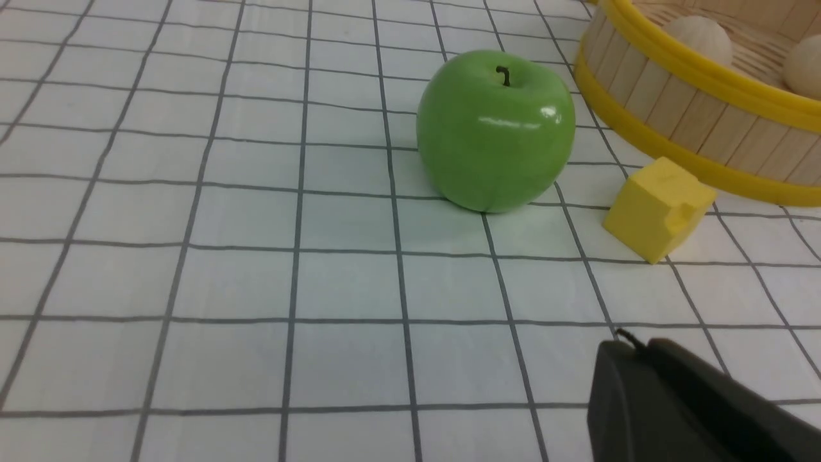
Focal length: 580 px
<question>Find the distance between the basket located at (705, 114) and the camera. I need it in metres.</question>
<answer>0.334 metres.</answer>
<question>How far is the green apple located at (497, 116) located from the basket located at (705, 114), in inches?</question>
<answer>6.0 inches.</answer>
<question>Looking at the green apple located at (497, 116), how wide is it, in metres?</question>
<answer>0.076 metres.</answer>
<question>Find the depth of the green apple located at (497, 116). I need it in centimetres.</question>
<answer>25.9 centimetres.</answer>
